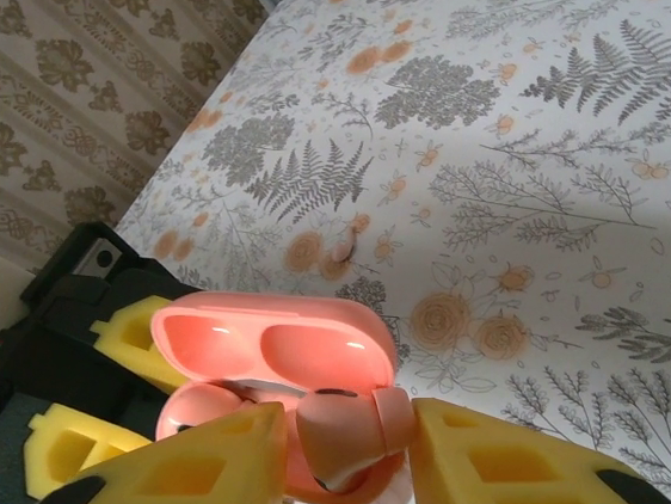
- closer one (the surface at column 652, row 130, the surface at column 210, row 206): The surface at column 652, row 130.
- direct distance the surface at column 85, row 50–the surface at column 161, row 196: 23.2 cm.
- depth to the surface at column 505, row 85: 37.3 cm.
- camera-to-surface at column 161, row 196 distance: 61.0 cm.
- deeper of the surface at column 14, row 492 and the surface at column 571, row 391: The surface at column 571, row 391.
